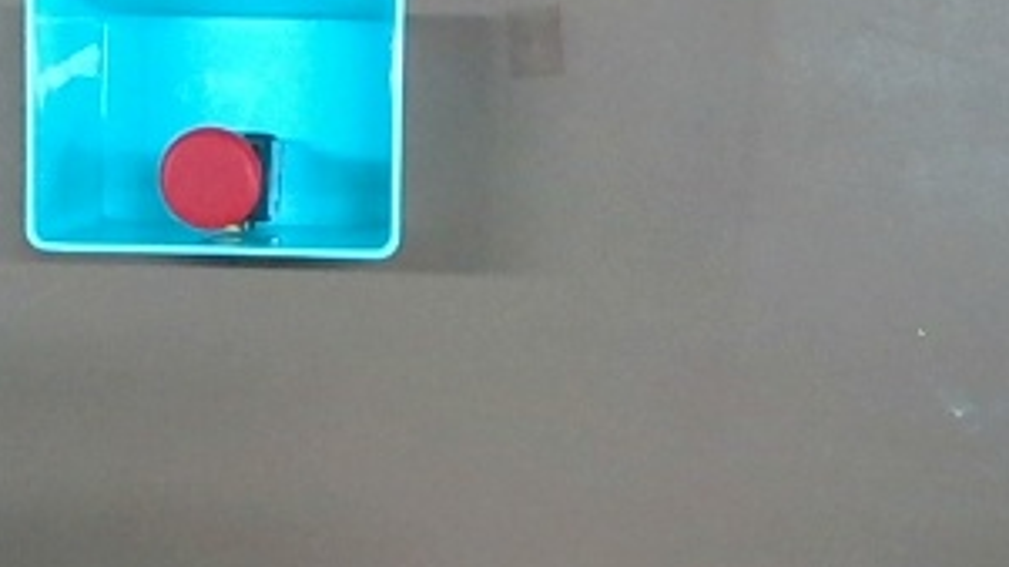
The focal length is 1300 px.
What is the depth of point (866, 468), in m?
0.570
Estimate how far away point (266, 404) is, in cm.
57.1
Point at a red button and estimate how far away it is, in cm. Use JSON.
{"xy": [209, 169], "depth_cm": 48.9}
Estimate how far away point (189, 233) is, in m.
0.543
